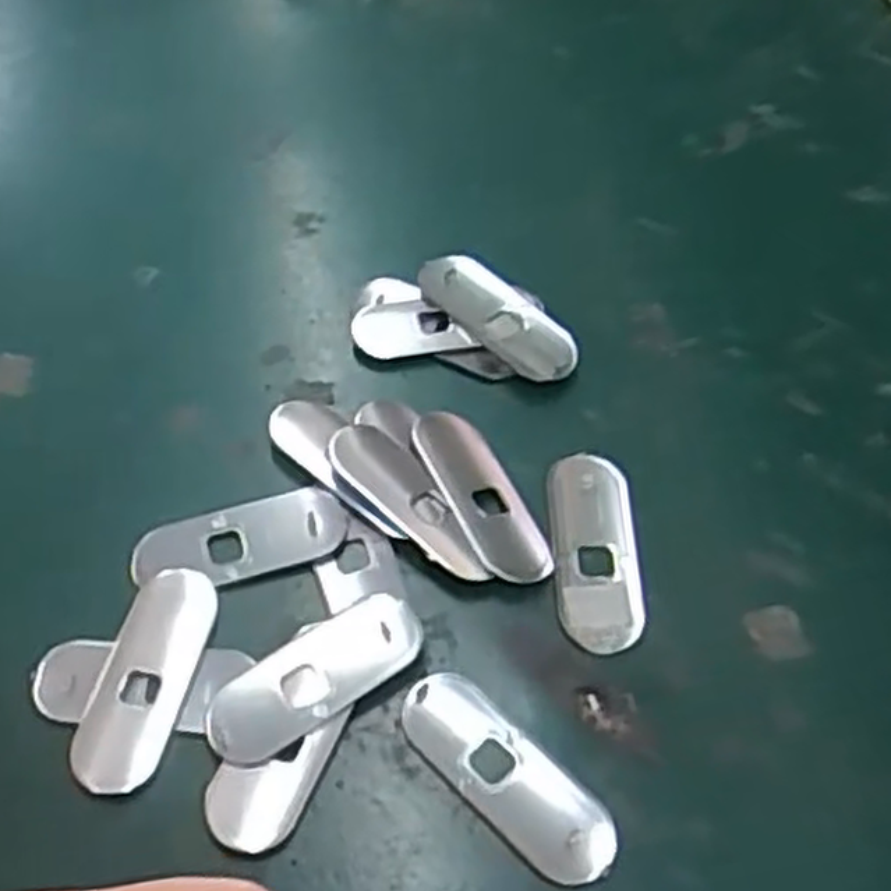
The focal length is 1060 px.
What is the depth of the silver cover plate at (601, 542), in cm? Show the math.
Edge pixels: (585, 453), (604, 656)
True size ≈ 4.8 cm
Apparent size = √((604 − 585)² + (656 − 453)²) = 204 px
Depth = focal length × true size / apparent size = 1060 × 4.8 / 204 = 24.9 cm
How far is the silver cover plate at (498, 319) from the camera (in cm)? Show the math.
Edge pixels: (431, 260), (570, 376)
True size ≈ 4.9 cm
Apparent size = √((570 − 431)² + (376 − 260)²) = 181 px
Depth = focal length × true size / apparent size = 1060 × 4.9 / 181 = 28.7 cm
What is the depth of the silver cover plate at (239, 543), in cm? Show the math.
Edge pixels: (130, 573), (350, 514)
True size ≈ 5.4 cm
Apparent size = √((350 − 130)² + (573 − 514)²) = 228 px
Depth = focal length × true size / apparent size = 1060 × 5.4 / 228 = 25.1 cm
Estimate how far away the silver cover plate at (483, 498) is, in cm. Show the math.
Edge pixels: (431, 411), (533, 584)
True size ≈ 4.8 cm
Apparent size = √((533 − 431)² + (584 − 411)²) = 201 px
Depth = focal length × true size / apparent size = 1060 × 4.8 / 201 = 25.3 cm
